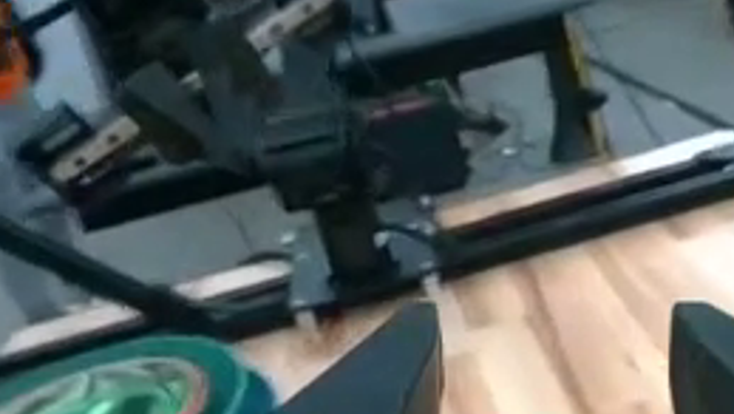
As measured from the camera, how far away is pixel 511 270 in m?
0.759

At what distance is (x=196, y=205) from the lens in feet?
3.966

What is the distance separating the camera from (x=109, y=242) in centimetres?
118.0

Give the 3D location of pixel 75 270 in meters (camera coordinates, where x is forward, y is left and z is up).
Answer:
(0.759, 0.226, -0.049)

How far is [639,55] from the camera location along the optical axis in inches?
184.85

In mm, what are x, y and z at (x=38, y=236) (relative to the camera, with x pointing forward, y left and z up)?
(758, 254, -22)

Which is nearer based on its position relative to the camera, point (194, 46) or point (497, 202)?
point (194, 46)

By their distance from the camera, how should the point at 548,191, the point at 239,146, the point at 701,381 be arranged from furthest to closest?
the point at 548,191
the point at 239,146
the point at 701,381

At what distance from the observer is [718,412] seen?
3.46 inches

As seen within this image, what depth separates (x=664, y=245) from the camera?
2.366 ft

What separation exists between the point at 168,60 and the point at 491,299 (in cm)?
34.6

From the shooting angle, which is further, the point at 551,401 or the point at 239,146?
the point at 551,401

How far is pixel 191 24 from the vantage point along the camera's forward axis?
0.469m

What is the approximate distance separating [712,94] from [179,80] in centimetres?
364.4

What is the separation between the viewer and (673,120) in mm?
3425

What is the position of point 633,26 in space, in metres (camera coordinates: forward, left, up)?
(5.091, -1.526, 1.029)

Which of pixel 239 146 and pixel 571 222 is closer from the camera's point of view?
pixel 239 146

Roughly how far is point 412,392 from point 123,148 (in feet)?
1.418

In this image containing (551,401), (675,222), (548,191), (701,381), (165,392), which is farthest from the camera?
(548,191)

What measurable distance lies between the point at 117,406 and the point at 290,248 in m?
0.314

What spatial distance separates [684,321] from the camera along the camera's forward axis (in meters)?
0.099

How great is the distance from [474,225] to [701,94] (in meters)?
3.292

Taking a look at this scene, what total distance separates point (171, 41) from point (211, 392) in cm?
24.8
